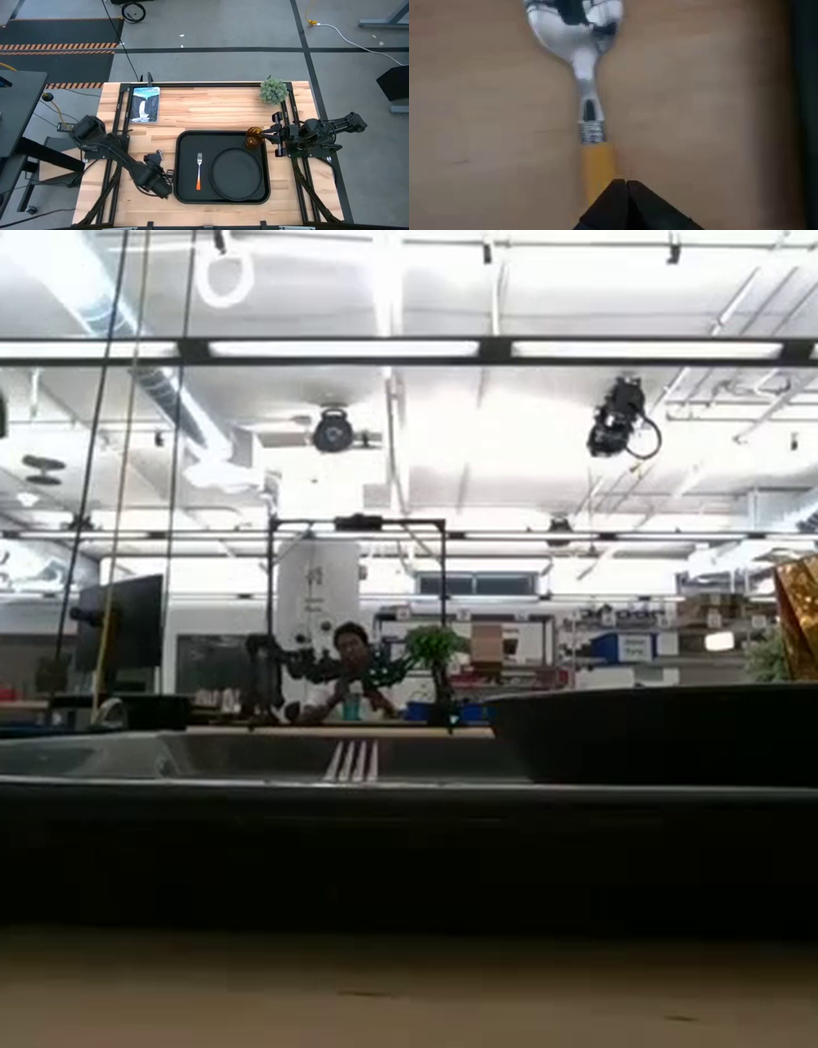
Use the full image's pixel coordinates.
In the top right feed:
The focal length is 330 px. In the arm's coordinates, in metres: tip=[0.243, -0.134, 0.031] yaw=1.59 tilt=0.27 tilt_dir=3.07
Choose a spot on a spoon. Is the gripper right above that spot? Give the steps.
Spoon: pixel (580, 52)
Going straight down, the gripper lands at: (619, 173)
Gap right in the picture ≈ -0.018 m
Gap up in the picture ≈ 0.055 m
Picture right, in the arm's axes = (cos(yaw), sin(yaw)) = (cos(1.59), sin(1.59)) = (-0.019, 1.000)
Picture up, in the arm's axes = (-sin(yaw), cos(yaw)) = (-1.000, -0.019)
Move = gap right × picture right + gap up × picture up = -0.018 × (-0.019, 1.000) + 0.055 × (-1.000, -0.019) = (-0.055, -0.019) m
Goal = tip + move = (0.243, -0.134) + (-0.055, -0.019) = (0.188, -0.153) m
Length of the move = √((-0.055)² + (-0.019)²) = 0.058 m
Lined up (within 0.02 m)? 0.058 ≥ 0.02, so no
